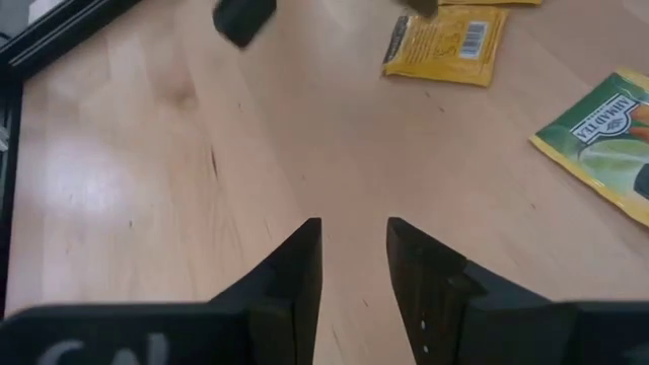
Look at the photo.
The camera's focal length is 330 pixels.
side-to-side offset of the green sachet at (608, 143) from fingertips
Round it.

right by 14 cm

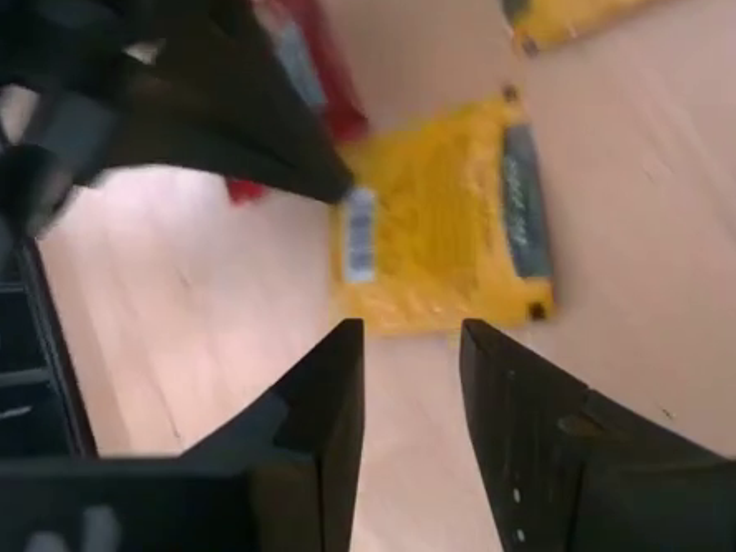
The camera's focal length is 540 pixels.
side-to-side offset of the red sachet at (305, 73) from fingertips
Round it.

left by 3 cm

